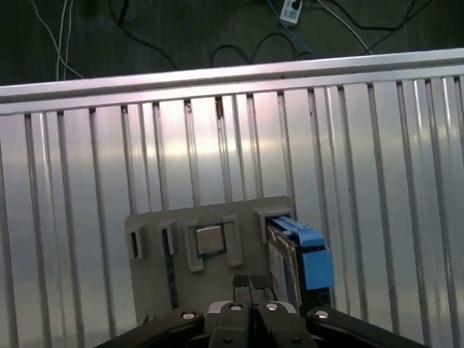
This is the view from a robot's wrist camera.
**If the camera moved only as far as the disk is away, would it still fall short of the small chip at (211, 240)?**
yes

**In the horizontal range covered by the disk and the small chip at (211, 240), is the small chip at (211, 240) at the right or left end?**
left

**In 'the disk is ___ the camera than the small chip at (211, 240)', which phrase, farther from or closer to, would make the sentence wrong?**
farther from

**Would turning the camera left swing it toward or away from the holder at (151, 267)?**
toward

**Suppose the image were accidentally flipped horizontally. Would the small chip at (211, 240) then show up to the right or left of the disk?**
right

